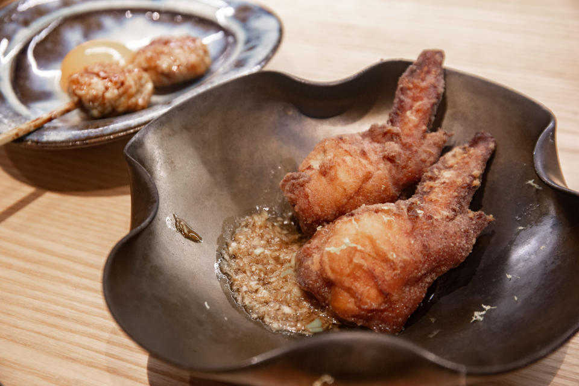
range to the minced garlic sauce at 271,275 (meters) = 0.263
